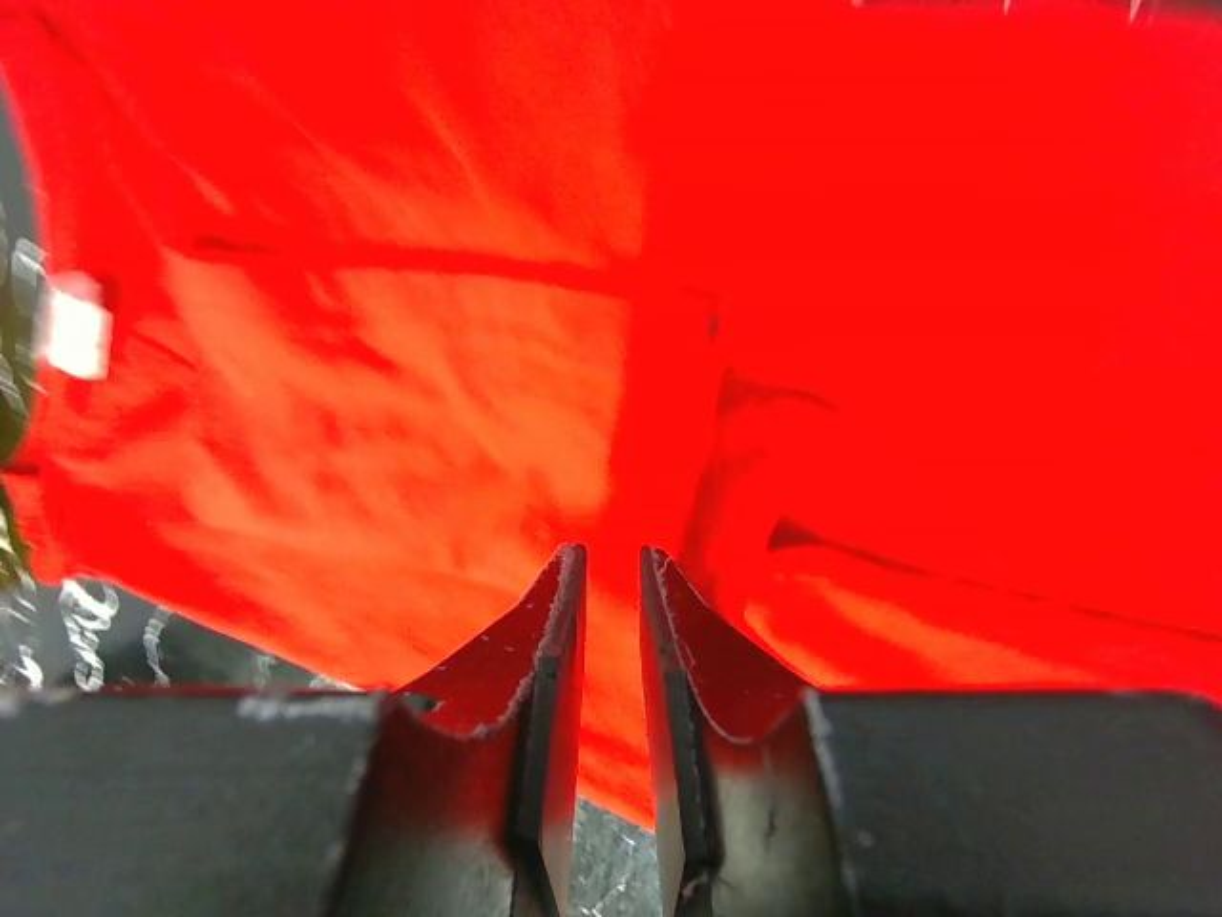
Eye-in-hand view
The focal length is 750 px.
- Between the red cloth and the small white neck label, which is at greater depth?
= small white neck label
- Between the red cloth seen at (440,266) and the small white neck label seen at (73,319), how far is it (mm)?
= 127
